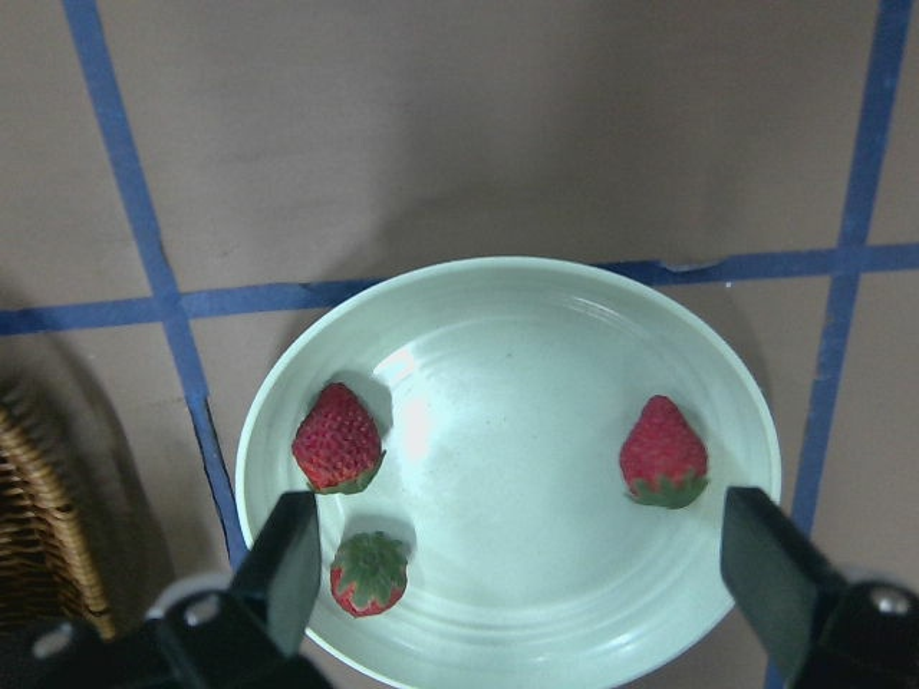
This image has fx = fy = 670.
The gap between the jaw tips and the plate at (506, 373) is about 8.5 centimetres.
